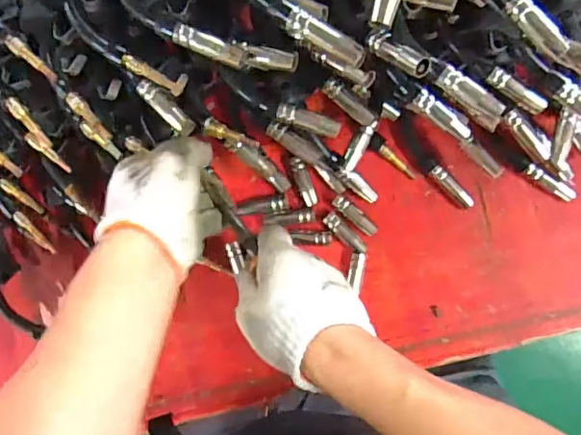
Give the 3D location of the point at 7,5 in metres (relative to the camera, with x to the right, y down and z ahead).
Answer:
(-0.235, -0.176, 0.448)

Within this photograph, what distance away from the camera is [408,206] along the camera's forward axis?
0.550 metres

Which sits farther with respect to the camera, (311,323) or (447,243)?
(447,243)

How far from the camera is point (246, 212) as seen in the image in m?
0.555

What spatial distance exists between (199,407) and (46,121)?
0.325 meters

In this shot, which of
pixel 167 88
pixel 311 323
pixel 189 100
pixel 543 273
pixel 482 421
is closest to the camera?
pixel 482 421

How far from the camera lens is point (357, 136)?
0.512 m

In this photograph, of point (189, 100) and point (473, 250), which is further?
point (473, 250)

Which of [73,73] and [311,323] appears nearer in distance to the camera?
[311,323]

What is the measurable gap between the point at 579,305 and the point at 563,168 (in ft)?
0.440

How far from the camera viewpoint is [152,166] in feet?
1.289

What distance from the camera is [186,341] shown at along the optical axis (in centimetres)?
58.2

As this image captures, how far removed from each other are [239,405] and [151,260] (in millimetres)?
277

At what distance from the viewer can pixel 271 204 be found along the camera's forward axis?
0.556 meters

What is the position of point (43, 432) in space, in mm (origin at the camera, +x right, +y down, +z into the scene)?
(-130, 114, 285)

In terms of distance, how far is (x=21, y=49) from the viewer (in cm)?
42.1

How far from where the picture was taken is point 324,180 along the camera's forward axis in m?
0.557

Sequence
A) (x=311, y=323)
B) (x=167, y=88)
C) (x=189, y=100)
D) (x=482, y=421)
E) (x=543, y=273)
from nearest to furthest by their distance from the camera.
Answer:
(x=482, y=421)
(x=311, y=323)
(x=167, y=88)
(x=189, y=100)
(x=543, y=273)

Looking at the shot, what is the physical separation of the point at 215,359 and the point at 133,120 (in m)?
0.262

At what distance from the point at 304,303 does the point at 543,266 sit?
276mm

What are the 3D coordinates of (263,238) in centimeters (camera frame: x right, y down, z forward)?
(-2.3, 1.8, 46.3)

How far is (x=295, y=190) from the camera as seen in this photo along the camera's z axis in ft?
1.834

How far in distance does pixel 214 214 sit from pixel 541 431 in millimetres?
302
